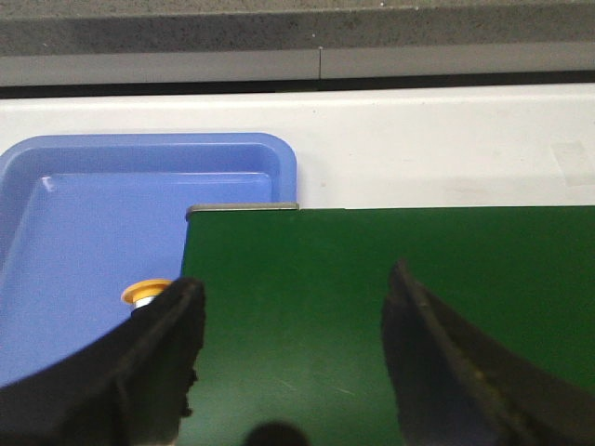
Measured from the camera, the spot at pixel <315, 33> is 0.41 m away.
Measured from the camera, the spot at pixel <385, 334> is 0.11 m away.
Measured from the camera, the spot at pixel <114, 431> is 0.07 m away.
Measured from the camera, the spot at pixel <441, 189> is 0.40 m away.
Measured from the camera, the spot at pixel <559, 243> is 0.30 m away.
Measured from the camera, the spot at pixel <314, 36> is 0.41 m away.
